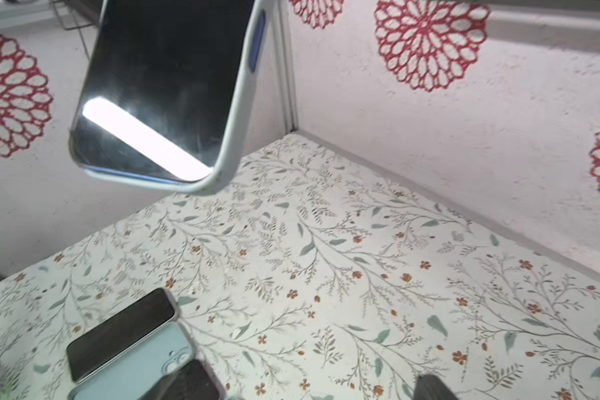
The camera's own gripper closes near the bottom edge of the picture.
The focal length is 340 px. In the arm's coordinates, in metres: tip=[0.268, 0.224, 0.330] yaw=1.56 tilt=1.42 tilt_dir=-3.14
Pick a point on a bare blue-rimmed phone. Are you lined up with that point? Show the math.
Bare blue-rimmed phone: pixel (159, 128)
Where the gripper would land, going straight down: below the picture
Error right in the picture ≈ -0.045 m
Error up in the picture ≈ 0.067 m
Picture right, in the arm's axes = (cos(yaw), sin(yaw)) = (cos(1.56), sin(1.56)) = (0.011, 1.000)
Picture up, in the arm's axes = (-sin(yaw), cos(yaw)) = (-1.000, 0.011)
Move = error right × picture right + error up × picture up = -0.045 × (0.011, 1.000) + 0.067 × (-1.000, 0.011) = (-0.067, -0.044) m
New position = tip + move = (0.268, 0.224) + (-0.067, -0.044) = (0.201, 0.180) m
Distance to move = √((-0.067)² + (-0.044)²) = 0.080 m
Lined up (within 0.02 m)? 0.080 ≥ 0.02, so no
